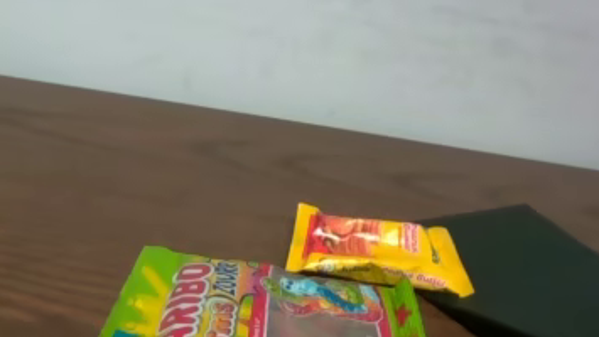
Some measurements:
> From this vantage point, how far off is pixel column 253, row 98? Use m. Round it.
0.61 metres
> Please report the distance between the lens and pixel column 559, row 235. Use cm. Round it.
50 centimetres
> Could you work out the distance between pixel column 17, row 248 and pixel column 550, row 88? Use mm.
547 millimetres
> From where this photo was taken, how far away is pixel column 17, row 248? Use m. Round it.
0.35 metres
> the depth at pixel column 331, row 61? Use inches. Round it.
23 inches
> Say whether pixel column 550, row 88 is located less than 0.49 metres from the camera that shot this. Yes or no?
no
